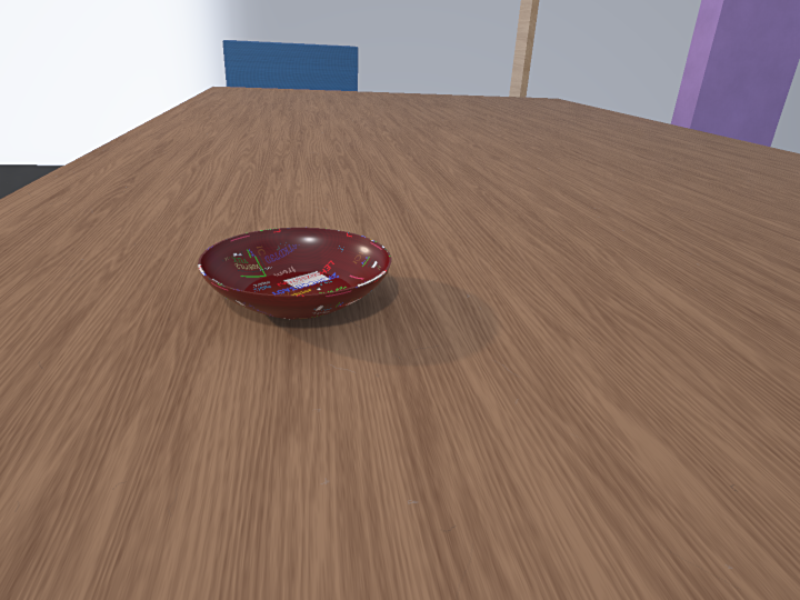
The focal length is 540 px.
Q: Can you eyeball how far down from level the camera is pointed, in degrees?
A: 25 deg
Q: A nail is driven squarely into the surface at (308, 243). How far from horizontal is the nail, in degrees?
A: 40 deg
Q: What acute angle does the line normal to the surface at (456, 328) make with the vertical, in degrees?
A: 0 deg
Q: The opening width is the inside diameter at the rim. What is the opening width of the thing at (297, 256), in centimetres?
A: 10.0 cm
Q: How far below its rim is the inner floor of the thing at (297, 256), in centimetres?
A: 2.1 cm
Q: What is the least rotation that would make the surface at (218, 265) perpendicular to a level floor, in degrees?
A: 40 deg
